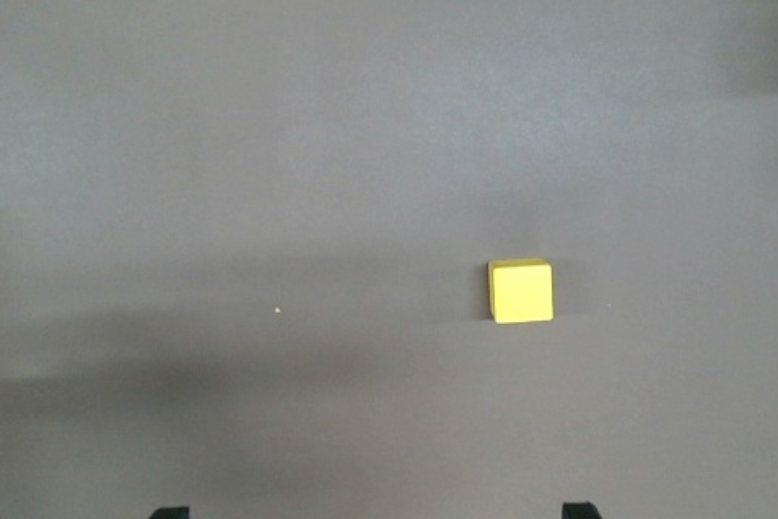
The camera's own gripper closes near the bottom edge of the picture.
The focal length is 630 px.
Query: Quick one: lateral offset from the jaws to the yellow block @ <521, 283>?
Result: Right: 10.2 centimetres.
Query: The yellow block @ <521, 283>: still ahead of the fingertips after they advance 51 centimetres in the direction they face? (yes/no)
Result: No.
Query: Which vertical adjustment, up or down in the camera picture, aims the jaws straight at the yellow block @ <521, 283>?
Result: Up.
